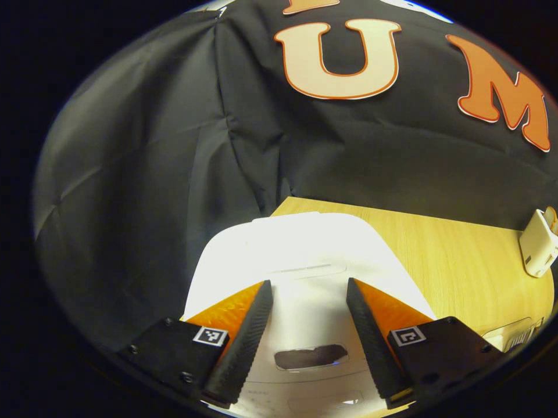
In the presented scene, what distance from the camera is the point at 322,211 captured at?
58.1 cm

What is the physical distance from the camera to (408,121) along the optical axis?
0.28 meters

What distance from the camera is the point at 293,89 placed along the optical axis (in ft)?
1.30

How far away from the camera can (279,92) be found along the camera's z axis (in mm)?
434

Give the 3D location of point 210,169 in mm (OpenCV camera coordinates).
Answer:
(-226, -142, 562)

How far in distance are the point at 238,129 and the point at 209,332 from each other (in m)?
0.63

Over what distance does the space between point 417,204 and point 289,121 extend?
46.5 centimetres

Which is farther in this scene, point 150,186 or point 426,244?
point 150,186

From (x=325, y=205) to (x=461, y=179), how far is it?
1.428ft

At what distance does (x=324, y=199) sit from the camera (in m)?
0.61

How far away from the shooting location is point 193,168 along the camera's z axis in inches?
21.17

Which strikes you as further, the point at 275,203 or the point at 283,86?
the point at 275,203

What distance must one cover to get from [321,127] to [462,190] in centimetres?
43.2

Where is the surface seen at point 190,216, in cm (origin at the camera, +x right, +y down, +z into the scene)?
(-29.3, 2.5, 56.7)

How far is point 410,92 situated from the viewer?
0.24 metres

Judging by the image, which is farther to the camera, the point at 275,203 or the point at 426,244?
the point at 275,203

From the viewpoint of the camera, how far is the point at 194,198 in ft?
1.84
